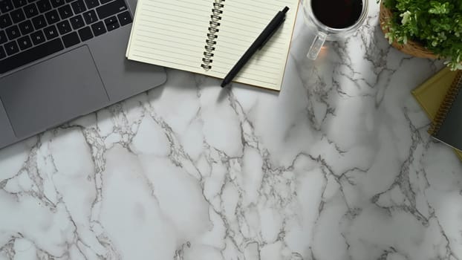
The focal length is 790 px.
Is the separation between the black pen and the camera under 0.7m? No
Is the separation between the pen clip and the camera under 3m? Yes
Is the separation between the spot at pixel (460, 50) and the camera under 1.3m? Yes
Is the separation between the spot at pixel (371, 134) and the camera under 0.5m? No
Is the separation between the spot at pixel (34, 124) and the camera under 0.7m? No
